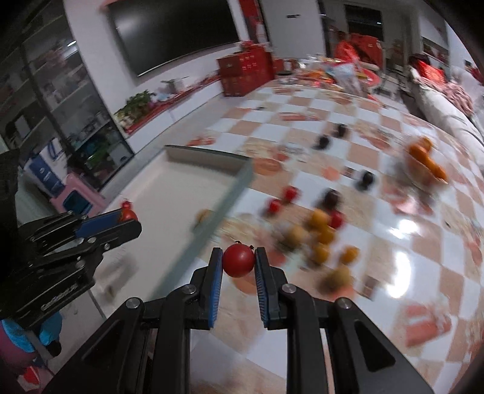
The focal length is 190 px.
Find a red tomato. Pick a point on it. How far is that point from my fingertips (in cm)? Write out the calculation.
Where the fingertips would meet: at (238, 258), depth: about 12.9 cm
Red tomato: at (237, 259), depth: about 10.9 cm
Forward = object depth - fingertip depth = 10.9 - 12.9 = -2.0 cm
Right of the fingertips: about -0.1 cm
Down from the fingertips: about -0.5 cm
Total distance = sqrt(forward^2 + right^2 + down^2) = sqrt((-2.0)^2 + (-0.1)^2 + (-0.5)^2) = 2.1 cm
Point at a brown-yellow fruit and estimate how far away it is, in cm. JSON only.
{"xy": [320, 219], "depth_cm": 19.9}
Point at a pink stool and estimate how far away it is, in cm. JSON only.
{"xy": [78, 197], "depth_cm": 107.2}
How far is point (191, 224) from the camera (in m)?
0.250
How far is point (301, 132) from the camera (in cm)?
33.9
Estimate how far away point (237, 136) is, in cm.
37.6
